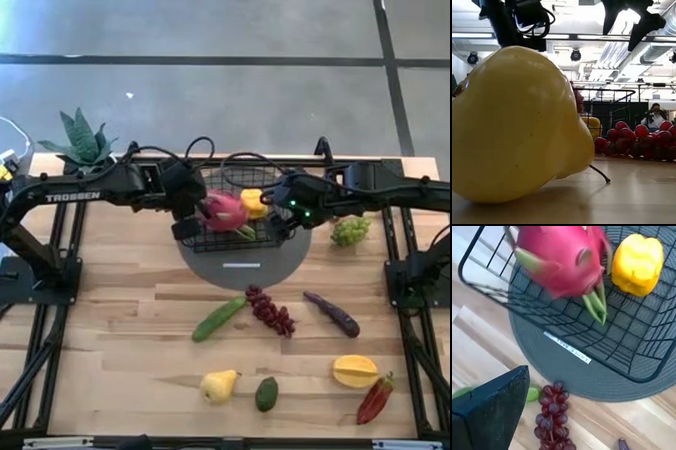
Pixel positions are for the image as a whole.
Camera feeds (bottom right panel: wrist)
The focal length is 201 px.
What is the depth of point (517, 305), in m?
0.38
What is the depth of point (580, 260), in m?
0.25
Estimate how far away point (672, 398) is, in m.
0.32
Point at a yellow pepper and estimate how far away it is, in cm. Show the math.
Position in the image: (636, 263)
Opposite edges: (613, 258), (661, 271)
Apparent span = √((661 − 613)² + (271 − 258)²) = 50 px
Physical span ≈ 7.1 cm
Distance from the camera = focal length × physical span / apparent span = 201 × 7.1 / 50 = 28.5 cm
